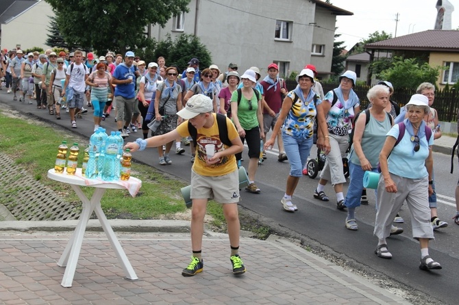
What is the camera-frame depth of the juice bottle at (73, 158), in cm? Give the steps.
Edges: (75, 142), (70, 174)
Real span across the view ≈ 29.0 cm
Span in the image = √((75 - 70)² + (174 - 142)²) = 32 px
Focal length ≈ 640 px
Distance = focal length × real span / span in the image = 640 × 29.0 / 32 = 580.0 cm
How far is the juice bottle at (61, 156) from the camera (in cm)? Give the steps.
Edges: (64, 140), (58, 172)
Real span across the view ≈ 29.4 cm
Span in the image = √((64 - 58)² + (172 - 140)²) = 33 px
Distance = focal length × real span / span in the image = 640 × 29.4 / 33 = 570.2 cm
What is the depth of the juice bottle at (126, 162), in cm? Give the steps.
Edges: (127, 148), (124, 180)
Real span across the view ≈ 28.8 cm
Span in the image = √((127 - 124)² + (180 - 148)²) = 32 px
Distance = focal length × real span / span in the image = 640 × 28.8 / 32 = 576.0 cm
